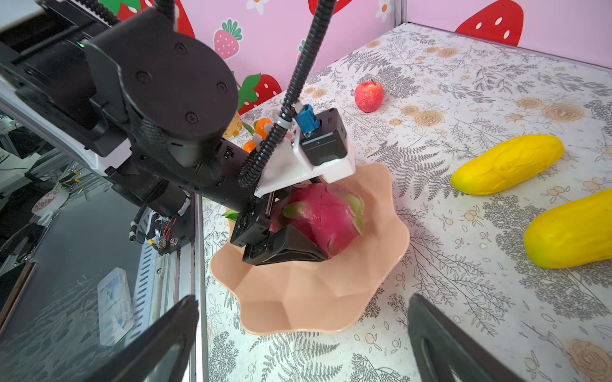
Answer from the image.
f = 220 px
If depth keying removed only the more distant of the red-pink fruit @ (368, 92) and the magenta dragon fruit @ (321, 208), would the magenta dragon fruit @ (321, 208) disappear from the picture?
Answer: No.
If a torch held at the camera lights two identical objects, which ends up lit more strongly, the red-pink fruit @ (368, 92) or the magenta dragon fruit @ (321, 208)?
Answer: The magenta dragon fruit.
